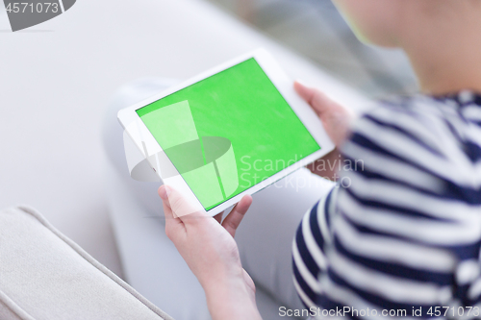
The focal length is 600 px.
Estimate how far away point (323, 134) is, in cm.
61.8
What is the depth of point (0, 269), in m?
0.477
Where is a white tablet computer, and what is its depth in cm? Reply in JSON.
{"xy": [226, 132], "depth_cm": 59.3}
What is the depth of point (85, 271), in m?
0.492
